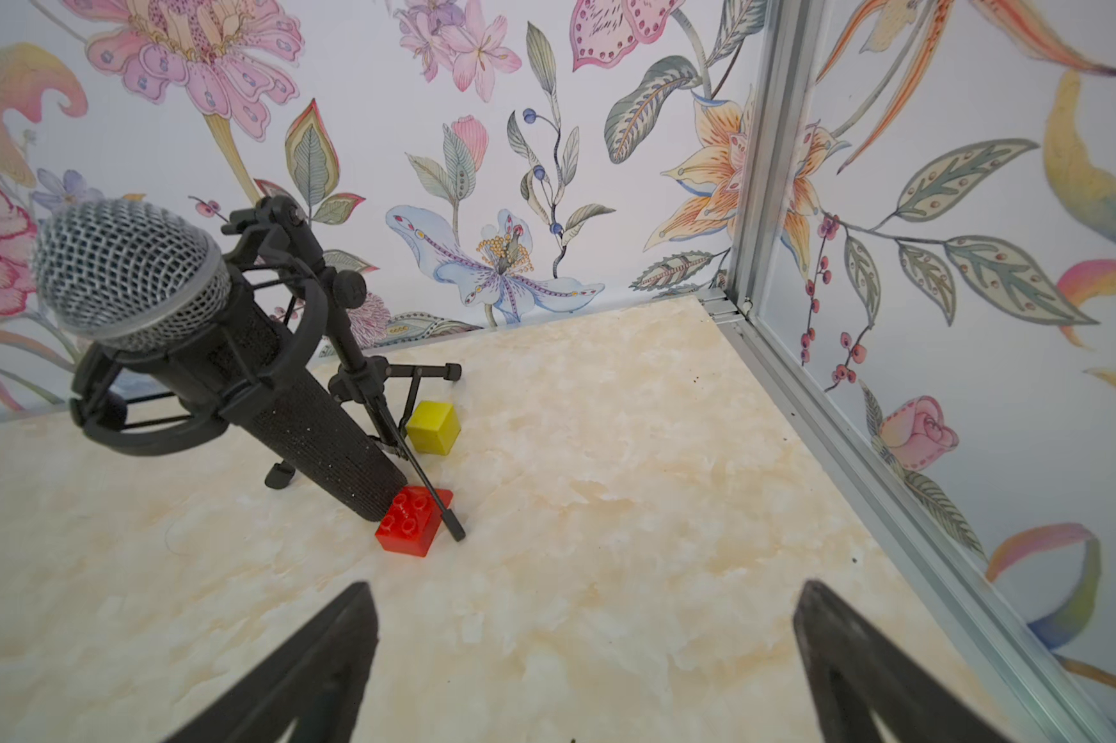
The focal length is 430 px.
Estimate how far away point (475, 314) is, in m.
0.51
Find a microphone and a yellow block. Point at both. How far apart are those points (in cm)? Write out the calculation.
Microphone: at (140, 286), depth ≈ 14.3 cm
Yellow block: at (434, 427), depth ≈ 34.1 cm
Offset across the image ≈ 7.5 cm
Depth offset = 34.1 - 14.3 = 19.8 cm
Distance = sqrt(offset across the image^2 + depth offset^2) = sqrt(7.5^2 + 19.8^2) = 21.2 cm
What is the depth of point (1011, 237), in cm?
26.2
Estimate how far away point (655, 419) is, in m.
0.37
